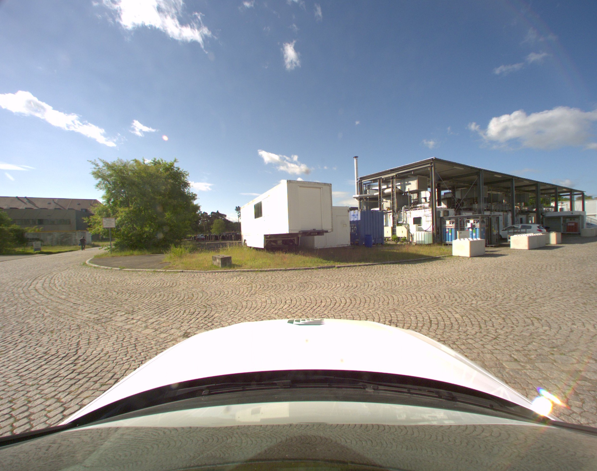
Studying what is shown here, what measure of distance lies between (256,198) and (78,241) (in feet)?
129

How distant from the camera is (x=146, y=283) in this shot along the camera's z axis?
7.65m

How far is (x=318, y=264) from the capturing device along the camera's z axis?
9595 millimetres

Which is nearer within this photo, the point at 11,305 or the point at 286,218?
the point at 11,305

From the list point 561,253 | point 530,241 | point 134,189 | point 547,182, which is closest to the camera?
point 561,253

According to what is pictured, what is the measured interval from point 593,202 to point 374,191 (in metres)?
54.0

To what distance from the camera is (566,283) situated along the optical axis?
5862 mm

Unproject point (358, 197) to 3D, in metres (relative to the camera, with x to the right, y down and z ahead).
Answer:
(6.04, -3.91, 24.07)

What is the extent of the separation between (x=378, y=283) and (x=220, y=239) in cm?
3785

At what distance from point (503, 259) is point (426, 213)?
9.49 metres

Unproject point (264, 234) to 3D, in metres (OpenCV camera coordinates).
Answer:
(-2.27, 0.00, 13.50)

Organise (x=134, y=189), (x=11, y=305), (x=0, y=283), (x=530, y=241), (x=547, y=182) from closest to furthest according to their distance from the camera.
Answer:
(x=11, y=305) → (x=0, y=283) → (x=530, y=241) → (x=134, y=189) → (x=547, y=182)

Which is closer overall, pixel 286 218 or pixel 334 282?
pixel 334 282

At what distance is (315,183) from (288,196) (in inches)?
63.9

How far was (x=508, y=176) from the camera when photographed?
24524 mm

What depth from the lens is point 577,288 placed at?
5.38 metres

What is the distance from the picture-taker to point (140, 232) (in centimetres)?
1922

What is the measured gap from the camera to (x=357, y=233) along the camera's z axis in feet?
55.6

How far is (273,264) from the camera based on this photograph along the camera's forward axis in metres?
9.76

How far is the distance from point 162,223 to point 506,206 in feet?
149

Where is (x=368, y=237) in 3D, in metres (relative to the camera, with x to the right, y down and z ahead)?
(4.72, 0.25, 15.92)

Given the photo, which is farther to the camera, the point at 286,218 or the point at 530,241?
the point at 530,241

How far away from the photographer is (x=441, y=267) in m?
8.43
